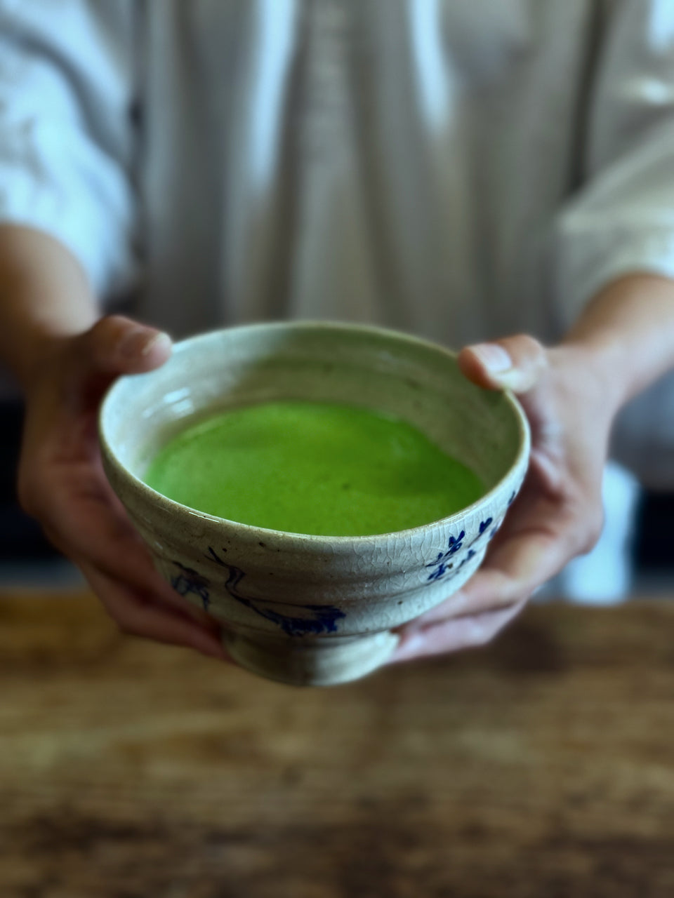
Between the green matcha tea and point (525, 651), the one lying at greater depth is point (525, 651).
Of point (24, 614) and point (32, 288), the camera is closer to point (32, 288).
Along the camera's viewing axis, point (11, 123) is 512 millimeters out.
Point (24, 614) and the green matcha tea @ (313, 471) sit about 228 millimeters from each other.
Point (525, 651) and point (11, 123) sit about 314 millimeters from each other.
